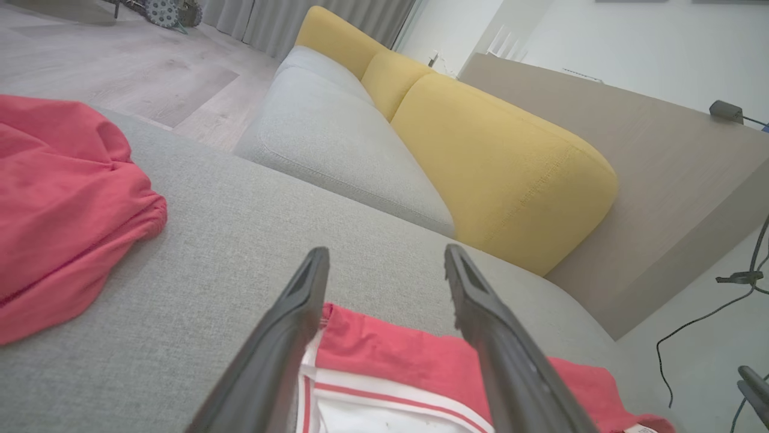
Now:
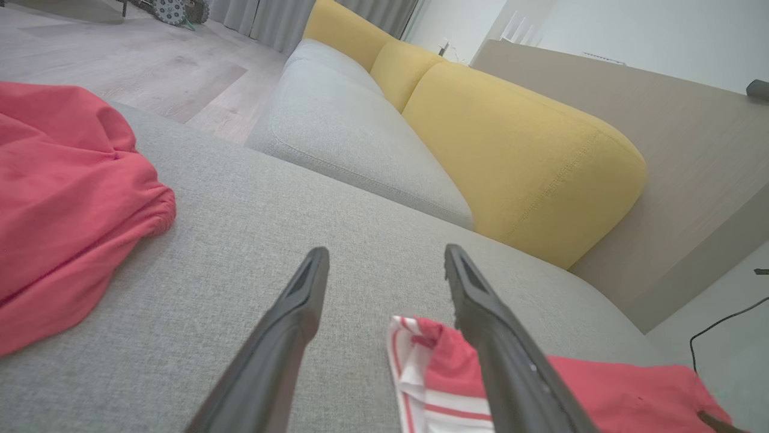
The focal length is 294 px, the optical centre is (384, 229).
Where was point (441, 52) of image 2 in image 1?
[430, 63]
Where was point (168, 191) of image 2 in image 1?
[161, 199]
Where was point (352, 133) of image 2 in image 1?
[338, 142]
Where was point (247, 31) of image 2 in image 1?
[240, 36]
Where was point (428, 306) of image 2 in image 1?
[399, 307]
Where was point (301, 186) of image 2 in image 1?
[286, 194]
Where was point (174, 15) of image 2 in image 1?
[167, 18]
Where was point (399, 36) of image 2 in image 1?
[390, 45]
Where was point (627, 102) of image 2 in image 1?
[602, 118]
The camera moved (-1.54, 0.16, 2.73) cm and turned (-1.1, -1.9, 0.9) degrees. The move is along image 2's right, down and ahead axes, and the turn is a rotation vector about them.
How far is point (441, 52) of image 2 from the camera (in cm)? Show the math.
Match in image 1: (430, 63)
Lens distortion: small
Corrected for the turn = (430, 63) rotated by (1.1, 1.9, -0.9) degrees = (438, 54)
Shift in x = 438 - 441 = -3 px, too small to triangulate
Depth ≈ 213.0 cm
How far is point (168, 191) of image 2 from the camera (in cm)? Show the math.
Match in image 1: (161, 199)
Lens distortion: small
Corrected for the turn = (161, 199) rotated by (1.1, 1.9, -0.9) degrees = (175, 197)
Shift in x = 175 - 168 = 7 px, too small to triangulate
Depth ≈ 20.8 cm
